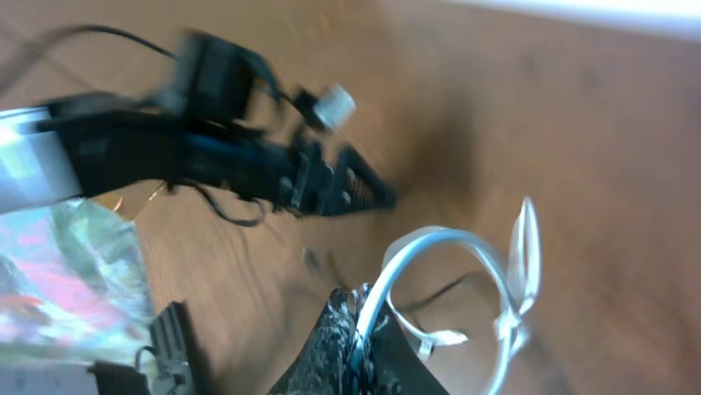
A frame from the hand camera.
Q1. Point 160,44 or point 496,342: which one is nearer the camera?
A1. point 496,342

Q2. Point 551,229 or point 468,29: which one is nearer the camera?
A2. point 551,229

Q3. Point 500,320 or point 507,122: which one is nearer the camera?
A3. point 500,320

